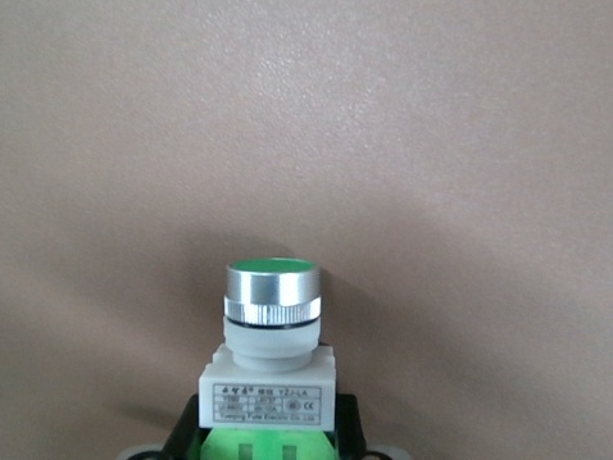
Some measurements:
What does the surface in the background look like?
Plain, brownish and slightly textured
checking depth order, the spot at column 119, row 244 or the pale-green button located at column 269, row 351 nearer the camera? Answer in a sentence.
The nearer to the camera, of the spot at column 119, row 244 and the pale-green button located at column 269, row 351, is the pale-green button located at column 269, row 351.
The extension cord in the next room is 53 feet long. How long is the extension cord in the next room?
The extension cord in the next room is 53 feet long.
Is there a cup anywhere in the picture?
No, there isn't
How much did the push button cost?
The photo can't tell me what the push button cost.
